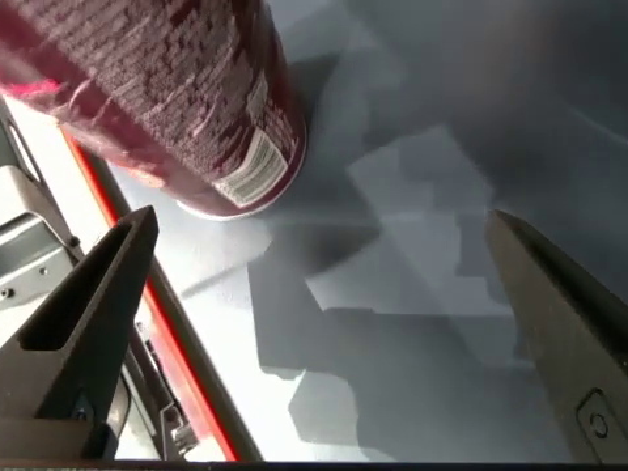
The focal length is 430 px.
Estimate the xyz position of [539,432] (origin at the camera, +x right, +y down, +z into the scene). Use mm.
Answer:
(83, 73, 160)

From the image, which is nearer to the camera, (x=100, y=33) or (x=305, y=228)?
(x=100, y=33)

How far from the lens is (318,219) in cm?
18.6

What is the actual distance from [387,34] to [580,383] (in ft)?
0.550

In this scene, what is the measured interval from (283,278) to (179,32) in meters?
0.120

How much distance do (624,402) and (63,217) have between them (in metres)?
0.407

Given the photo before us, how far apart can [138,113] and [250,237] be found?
0.104 meters

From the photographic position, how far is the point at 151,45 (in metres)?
0.075

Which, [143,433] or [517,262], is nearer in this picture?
[517,262]

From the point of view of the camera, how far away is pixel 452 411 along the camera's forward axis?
165 mm

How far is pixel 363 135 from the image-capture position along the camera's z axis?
0.190 metres

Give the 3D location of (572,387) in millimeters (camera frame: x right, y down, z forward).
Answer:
(52, 31, 87)

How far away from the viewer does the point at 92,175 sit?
197mm

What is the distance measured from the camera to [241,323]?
0.182m

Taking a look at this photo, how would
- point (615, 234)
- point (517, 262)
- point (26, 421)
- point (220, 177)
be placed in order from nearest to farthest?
point (26, 421) < point (517, 262) < point (220, 177) < point (615, 234)

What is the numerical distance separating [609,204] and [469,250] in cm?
5.6

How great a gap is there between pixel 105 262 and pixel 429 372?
0.418ft

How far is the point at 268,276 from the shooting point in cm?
18.4

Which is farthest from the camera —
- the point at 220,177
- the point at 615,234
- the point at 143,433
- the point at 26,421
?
the point at 143,433

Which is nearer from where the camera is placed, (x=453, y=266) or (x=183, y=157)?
(x=183, y=157)

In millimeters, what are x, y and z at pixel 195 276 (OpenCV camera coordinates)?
(-53, 18, 188)

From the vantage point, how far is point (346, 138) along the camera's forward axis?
19.1 cm

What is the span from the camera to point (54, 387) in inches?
2.62
